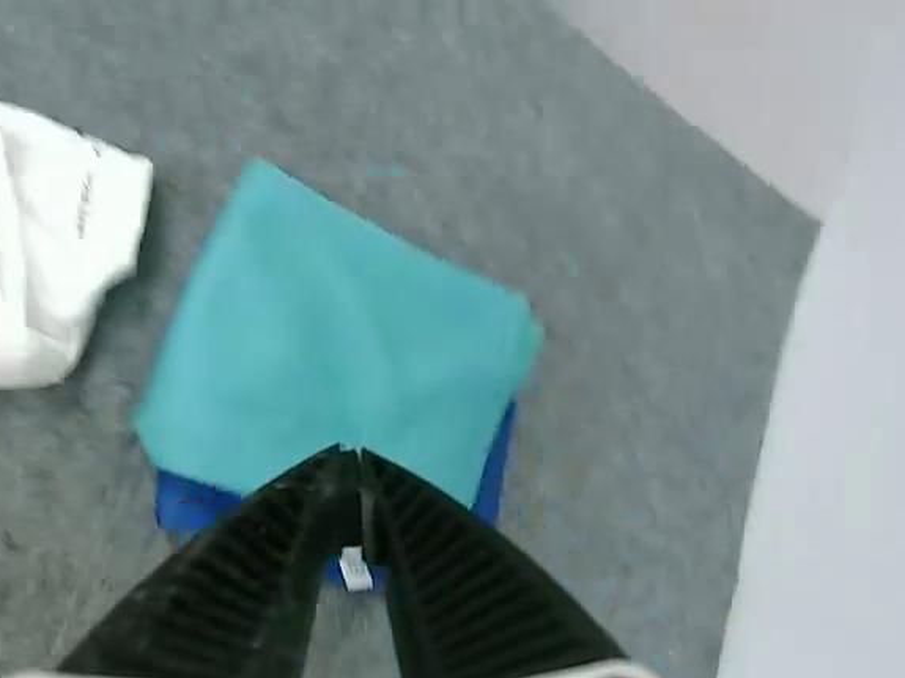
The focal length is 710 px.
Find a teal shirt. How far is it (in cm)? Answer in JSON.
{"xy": [339, 340], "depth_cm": 32.1}
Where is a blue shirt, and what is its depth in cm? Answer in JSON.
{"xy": [184, 499], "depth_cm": 29.9}
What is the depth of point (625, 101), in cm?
46.3
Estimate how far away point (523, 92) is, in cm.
42.5
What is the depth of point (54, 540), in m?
0.296
